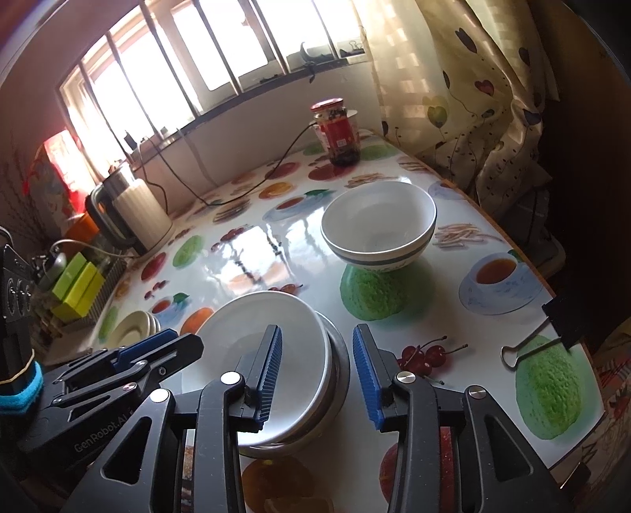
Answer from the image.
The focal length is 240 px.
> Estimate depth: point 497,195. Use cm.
39.9 cm
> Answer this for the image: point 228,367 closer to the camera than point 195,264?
Yes
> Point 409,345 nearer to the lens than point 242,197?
Yes
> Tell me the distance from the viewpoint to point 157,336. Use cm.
15.1 cm
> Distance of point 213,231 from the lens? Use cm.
44.8 cm
